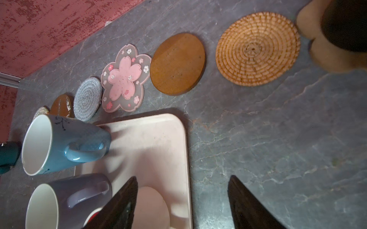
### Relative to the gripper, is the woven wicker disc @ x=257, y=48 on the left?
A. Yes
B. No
B

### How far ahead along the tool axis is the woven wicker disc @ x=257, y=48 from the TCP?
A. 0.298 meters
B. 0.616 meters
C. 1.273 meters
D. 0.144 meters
D

